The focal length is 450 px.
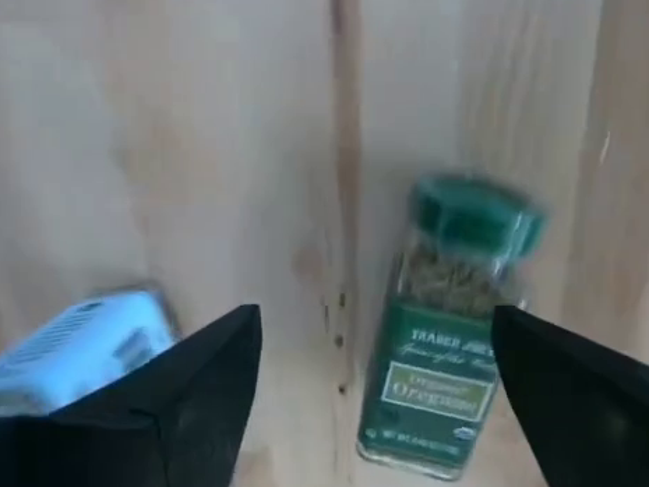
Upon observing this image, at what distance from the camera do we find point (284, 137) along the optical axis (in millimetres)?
173

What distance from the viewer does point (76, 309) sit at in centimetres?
19.5

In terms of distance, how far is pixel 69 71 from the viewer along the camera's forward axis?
0.586 ft

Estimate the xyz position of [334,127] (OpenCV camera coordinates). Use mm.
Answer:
(4, -43, 168)

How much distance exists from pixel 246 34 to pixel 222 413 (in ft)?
0.436

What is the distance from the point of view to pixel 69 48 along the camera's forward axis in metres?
0.175

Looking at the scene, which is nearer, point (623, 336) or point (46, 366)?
point (46, 366)

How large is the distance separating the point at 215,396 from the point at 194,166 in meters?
0.126

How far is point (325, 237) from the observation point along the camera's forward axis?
7.29 inches

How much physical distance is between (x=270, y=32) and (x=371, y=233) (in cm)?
8.3

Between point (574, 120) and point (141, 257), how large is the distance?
0.182 m

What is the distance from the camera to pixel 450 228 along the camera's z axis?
0.437 feet

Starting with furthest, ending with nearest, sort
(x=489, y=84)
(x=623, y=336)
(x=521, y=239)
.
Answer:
(x=623, y=336), (x=489, y=84), (x=521, y=239)

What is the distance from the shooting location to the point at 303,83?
0.540ft

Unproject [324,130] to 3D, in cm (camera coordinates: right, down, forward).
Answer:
(0.0, -4.2, 16.9)

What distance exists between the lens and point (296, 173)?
0.582ft

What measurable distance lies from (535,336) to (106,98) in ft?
0.573

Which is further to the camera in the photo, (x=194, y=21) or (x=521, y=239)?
(x=194, y=21)

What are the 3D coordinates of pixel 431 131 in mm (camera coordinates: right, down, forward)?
(39, -40, 163)

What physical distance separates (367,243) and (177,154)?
3.32 inches

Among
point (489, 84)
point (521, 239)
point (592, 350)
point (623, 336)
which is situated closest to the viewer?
point (592, 350)

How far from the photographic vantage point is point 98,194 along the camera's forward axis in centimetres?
19.6

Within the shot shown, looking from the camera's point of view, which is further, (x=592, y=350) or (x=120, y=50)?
(x=120, y=50)
